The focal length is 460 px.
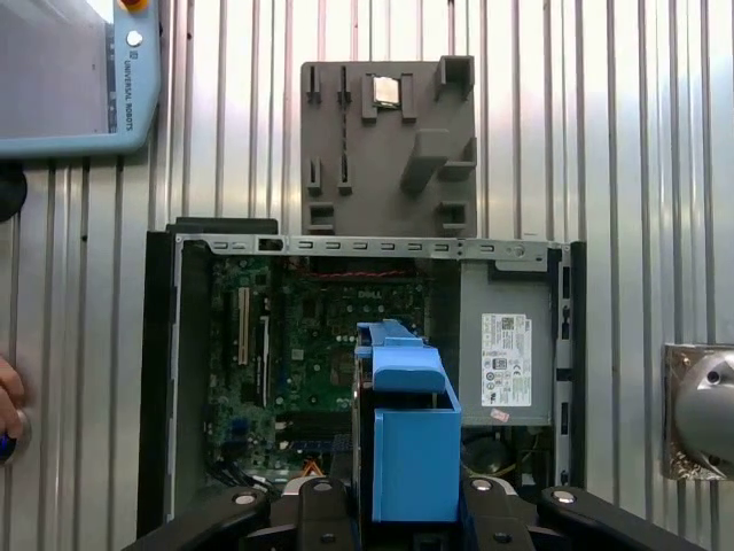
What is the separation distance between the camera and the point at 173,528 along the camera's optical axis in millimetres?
94

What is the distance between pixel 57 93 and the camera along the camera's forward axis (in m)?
0.512

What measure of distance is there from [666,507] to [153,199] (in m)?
0.720

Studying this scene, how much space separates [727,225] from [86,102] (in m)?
0.777

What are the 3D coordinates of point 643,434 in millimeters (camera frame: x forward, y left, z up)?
(544, -338, -186)

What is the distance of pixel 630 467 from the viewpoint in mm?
542

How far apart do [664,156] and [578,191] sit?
0.118 meters

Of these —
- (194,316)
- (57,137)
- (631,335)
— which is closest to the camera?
(194,316)

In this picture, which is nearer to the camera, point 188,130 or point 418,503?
point 418,503

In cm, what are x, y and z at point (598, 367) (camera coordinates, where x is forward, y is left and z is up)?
(54.5, -28.2, -10.5)

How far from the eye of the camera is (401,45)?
0.556 m

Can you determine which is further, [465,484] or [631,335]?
[631,335]

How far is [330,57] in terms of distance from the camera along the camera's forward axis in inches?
21.79

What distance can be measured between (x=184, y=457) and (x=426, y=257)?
0.904 feet

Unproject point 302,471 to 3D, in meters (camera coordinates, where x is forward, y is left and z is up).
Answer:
(0.500, 0.068, -0.210)

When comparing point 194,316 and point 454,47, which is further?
point 454,47

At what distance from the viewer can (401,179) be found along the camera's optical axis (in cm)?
52.0

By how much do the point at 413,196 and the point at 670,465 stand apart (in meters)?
0.443

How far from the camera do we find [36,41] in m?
0.514

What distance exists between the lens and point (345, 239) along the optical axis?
0.368 meters

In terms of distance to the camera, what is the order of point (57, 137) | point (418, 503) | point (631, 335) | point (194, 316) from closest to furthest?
1. point (418, 503)
2. point (194, 316)
3. point (57, 137)
4. point (631, 335)

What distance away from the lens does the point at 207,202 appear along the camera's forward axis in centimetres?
54.3

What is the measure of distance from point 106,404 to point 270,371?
0.235 metres
